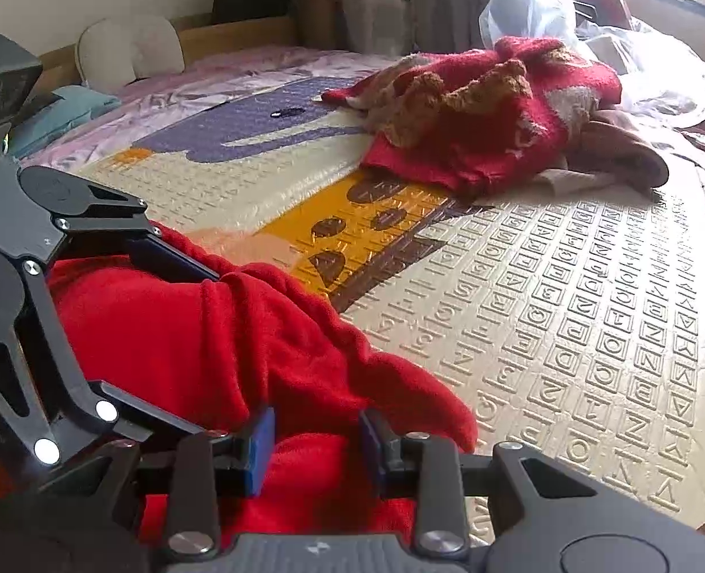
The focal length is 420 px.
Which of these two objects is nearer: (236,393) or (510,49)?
(236,393)

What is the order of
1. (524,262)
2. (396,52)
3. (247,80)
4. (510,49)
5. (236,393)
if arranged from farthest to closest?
(396,52) > (247,80) > (510,49) > (524,262) > (236,393)

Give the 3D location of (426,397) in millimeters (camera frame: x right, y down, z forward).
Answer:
(26, 38, 141)

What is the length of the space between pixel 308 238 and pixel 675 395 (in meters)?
0.275

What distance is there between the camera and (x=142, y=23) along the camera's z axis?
1106mm

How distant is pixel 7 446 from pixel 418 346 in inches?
7.66

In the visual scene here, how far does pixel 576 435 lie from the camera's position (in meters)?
0.168

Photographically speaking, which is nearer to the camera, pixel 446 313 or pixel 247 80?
pixel 446 313

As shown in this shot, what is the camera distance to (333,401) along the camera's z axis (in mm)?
138

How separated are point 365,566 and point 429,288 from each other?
226mm

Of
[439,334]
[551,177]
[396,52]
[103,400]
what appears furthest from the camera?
[396,52]

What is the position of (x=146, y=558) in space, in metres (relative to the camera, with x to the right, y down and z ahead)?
(-0.028, 0.038, 0.046)

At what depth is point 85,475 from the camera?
6.6cm

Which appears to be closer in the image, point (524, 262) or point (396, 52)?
point (524, 262)

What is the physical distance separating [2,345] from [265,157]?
0.430m

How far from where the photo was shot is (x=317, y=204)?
37.4 centimetres

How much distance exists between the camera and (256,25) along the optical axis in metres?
1.531

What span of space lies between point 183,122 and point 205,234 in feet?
1.435

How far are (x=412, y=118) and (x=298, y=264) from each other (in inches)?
9.92

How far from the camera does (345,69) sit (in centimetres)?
107.9

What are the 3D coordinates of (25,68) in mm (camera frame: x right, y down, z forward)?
(-125, -90, 114)

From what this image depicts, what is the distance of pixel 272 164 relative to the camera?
0.460 meters

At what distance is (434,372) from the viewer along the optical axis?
0.210 m
